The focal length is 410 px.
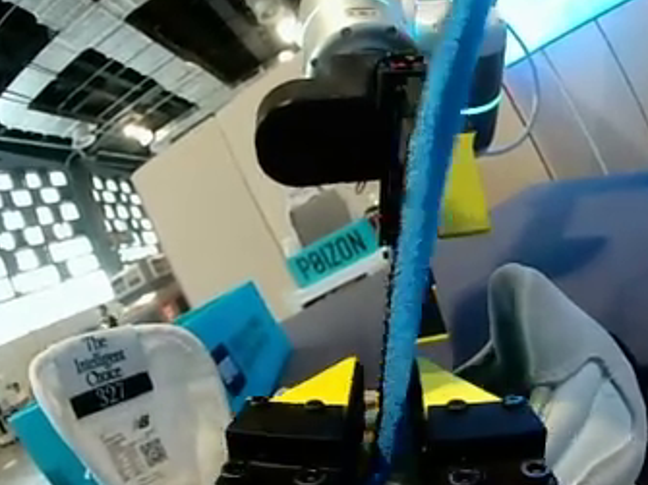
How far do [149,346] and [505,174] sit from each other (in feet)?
7.190

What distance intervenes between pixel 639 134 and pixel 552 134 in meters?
0.650

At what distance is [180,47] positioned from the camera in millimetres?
5981

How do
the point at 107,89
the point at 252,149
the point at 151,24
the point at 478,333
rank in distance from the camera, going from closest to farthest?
the point at 478,333 < the point at 252,149 < the point at 151,24 < the point at 107,89

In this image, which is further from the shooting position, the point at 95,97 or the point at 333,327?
the point at 95,97

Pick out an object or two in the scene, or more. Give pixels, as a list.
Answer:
- insole (420, 176)

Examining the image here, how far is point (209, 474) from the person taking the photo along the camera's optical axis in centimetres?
14.8

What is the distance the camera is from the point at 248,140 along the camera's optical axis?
244.2 centimetres

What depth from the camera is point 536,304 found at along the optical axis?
0.377 feet

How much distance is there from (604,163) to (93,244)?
26.307 ft

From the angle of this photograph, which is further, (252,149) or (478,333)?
(252,149)

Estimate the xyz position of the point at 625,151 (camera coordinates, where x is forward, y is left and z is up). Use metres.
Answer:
(1.892, -1.769, 0.512)

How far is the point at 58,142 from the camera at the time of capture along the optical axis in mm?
6977

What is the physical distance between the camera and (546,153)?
1.935 metres

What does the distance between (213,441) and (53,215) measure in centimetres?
847.2

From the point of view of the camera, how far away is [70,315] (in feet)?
20.725

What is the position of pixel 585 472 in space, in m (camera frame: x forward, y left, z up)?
(0.089, -0.073, -0.072)

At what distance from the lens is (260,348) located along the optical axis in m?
0.568
